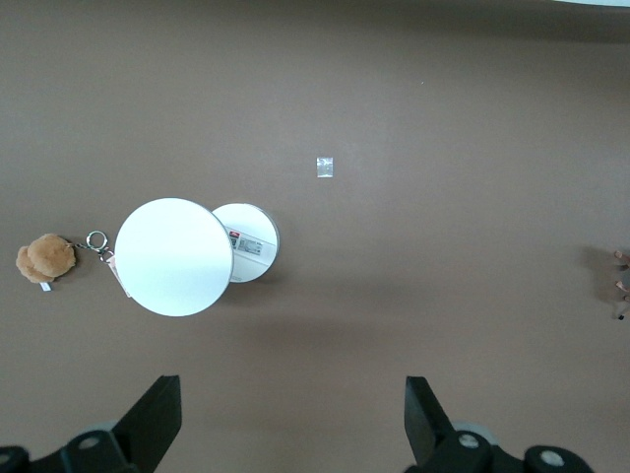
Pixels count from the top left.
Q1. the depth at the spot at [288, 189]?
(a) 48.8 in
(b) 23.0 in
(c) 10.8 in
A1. (b) 23.0 in

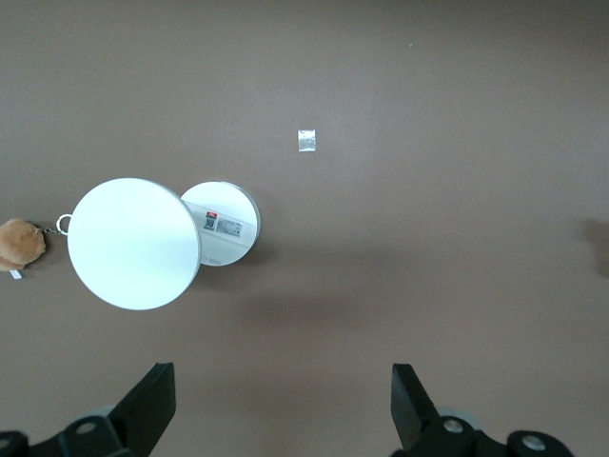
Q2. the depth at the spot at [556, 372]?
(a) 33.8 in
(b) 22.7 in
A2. (b) 22.7 in

